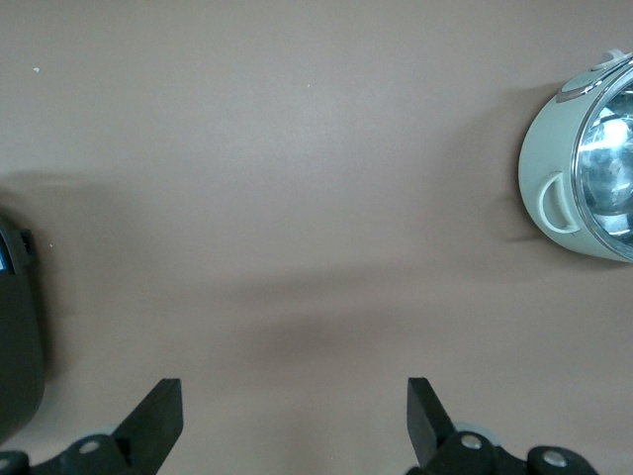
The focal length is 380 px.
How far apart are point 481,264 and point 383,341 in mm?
186

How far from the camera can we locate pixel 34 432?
60.3 cm

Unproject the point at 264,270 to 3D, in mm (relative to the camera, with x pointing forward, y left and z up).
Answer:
(566, 81, -42)

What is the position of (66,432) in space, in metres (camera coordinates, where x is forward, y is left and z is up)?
(0.603, 0.401, -0.303)

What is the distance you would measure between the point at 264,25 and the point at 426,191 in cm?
32.1

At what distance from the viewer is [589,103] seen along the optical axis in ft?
1.360

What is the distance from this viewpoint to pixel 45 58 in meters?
0.522

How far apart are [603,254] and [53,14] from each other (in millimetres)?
776

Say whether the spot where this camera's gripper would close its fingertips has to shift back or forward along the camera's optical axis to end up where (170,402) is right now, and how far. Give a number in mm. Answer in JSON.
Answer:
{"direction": "back", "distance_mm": 23}

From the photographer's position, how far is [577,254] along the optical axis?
0.566 m

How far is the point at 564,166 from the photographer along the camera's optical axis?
1.391ft

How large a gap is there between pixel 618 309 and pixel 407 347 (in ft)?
1.070

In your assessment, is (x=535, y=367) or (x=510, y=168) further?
(x=535, y=367)

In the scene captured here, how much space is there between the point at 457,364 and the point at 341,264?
23.9cm

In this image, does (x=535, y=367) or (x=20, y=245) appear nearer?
(x=20, y=245)

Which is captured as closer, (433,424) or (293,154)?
(433,424)

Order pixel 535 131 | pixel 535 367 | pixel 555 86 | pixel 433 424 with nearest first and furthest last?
pixel 433 424
pixel 535 131
pixel 555 86
pixel 535 367

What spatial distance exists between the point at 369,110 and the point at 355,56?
0.074 metres

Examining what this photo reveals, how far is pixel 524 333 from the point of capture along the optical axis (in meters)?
0.583

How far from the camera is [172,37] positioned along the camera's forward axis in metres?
0.519

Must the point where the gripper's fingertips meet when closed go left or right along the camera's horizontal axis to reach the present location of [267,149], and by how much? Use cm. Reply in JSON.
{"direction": "left", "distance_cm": 6.3}

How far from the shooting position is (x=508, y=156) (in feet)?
1.786

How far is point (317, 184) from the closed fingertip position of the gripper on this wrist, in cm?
41.0

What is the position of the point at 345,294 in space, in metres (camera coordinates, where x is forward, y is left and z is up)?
(0.572, -0.039, -0.078)

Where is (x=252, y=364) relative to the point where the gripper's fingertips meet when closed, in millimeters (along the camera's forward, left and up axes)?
(423, 92, -126)

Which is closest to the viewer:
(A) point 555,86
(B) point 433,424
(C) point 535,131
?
(B) point 433,424

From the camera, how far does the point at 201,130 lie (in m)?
0.536
